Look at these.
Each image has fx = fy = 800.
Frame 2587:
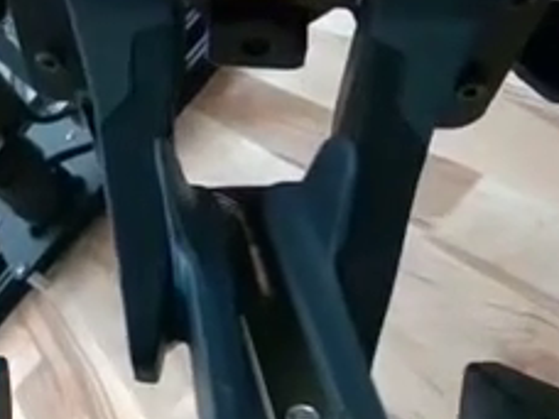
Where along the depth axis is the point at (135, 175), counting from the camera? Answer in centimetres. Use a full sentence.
The camera's distance to the point at (135, 175) comes out to 12.0 cm.
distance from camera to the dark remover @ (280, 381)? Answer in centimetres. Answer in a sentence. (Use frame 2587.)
Looking through the camera, the dark remover @ (280, 381) is about 9.8 cm away.
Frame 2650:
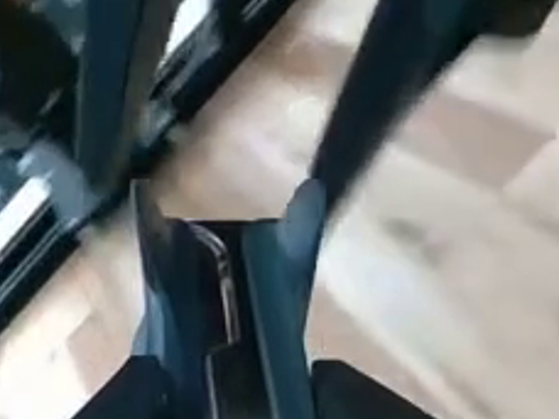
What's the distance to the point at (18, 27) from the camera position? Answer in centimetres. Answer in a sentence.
The picture puts the point at (18, 27) at a depth of 55.7 cm.
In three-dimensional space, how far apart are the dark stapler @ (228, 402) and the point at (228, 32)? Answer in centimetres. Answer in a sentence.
The segment joining the dark stapler @ (228, 402) and the point at (228, 32) has a length of 59.4 cm.
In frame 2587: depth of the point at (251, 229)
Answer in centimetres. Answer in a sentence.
As far as I can tell, the point at (251, 229) is 12.0 cm from the camera.
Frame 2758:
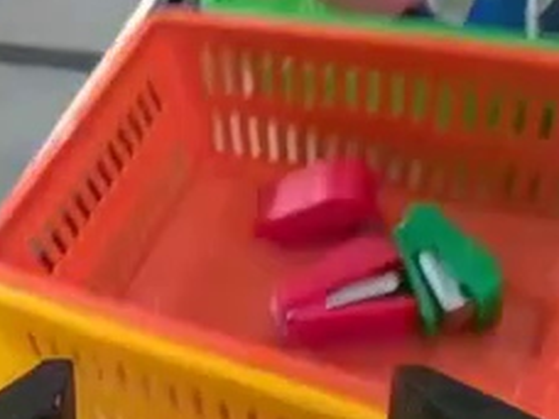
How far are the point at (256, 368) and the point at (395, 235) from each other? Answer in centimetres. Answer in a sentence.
In the real scene, the point at (256, 368) and the point at (395, 235) are separated by 8.2 cm, point to point.
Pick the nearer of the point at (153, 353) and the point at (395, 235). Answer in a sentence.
Between the point at (153, 353) and the point at (395, 235), the one more in the foreground is the point at (153, 353).
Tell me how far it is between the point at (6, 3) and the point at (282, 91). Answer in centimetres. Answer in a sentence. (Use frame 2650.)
The direct distance between the point at (6, 3) and the point at (282, 91) works out to 20.7 cm.
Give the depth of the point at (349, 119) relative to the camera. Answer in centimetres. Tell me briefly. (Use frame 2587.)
The depth of the point at (349, 119) is 13.0 cm.
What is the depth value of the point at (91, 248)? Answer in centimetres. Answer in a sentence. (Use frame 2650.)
The point at (91, 248) has a depth from the camera of 64.8 cm.
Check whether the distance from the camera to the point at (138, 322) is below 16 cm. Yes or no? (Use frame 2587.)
yes
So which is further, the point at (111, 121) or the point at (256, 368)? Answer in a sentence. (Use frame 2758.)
Of the pair the point at (111, 121) and the point at (256, 368), the one farther out is the point at (111, 121).
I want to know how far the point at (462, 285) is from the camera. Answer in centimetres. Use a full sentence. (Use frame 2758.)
The camera's distance to the point at (462, 285) comes out to 22.7 cm.
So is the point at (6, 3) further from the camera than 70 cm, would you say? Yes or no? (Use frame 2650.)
no
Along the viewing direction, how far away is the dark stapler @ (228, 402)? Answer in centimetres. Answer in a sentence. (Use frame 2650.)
From where the picture was taken, the dark stapler @ (228, 402) is about 10.2 cm away.
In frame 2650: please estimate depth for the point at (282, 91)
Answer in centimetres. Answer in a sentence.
The estimated depth of the point at (282, 91) from the camera is 59.9 cm.
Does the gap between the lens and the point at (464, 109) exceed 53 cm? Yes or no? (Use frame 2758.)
no
